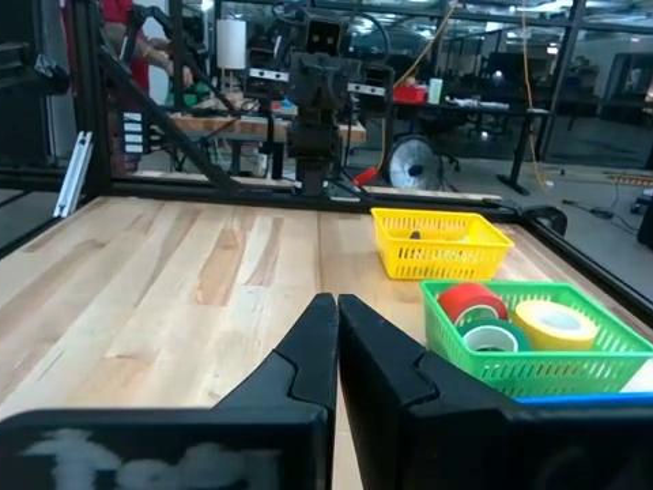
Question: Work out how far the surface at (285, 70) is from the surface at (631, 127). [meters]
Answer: Estimated: 5.26 metres.

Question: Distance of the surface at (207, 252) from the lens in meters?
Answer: Depth: 0.56 metres.

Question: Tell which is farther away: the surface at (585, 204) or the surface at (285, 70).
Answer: The surface at (585, 204) is the more distant one.

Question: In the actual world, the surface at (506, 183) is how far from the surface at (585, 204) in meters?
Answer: It's about 0.72 metres.

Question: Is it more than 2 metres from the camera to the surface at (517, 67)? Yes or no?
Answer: yes

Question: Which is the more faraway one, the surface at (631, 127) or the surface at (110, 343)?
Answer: The surface at (631, 127) is the farther one.

